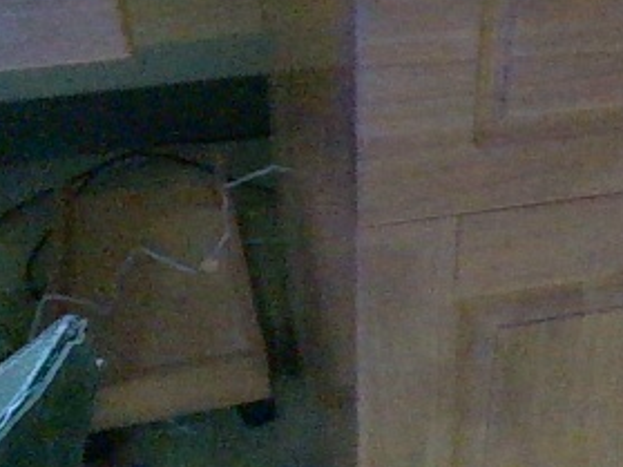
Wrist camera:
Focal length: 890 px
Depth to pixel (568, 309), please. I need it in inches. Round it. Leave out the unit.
22
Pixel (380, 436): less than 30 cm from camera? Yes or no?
No.
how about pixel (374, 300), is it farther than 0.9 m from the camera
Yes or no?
No.
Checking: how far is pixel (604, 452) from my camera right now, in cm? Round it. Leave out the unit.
64
